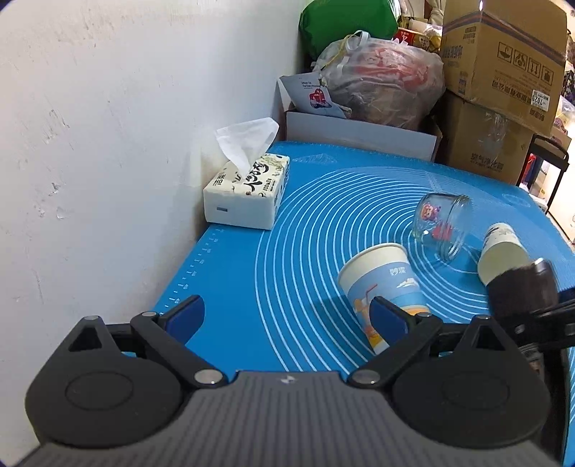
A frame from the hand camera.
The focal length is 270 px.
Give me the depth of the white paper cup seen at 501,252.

Roughly 24 centimetres

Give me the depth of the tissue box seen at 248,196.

Roughly 31 centimetres

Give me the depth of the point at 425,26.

Roughly 75 centimetres

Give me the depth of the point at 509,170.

Roughly 55 centimetres

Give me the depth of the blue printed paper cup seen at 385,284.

Roughly 20 centimetres

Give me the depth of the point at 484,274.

Roughly 26 centimetres

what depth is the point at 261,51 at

Roughly 42 centimetres

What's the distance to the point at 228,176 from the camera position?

Roughly 33 centimetres

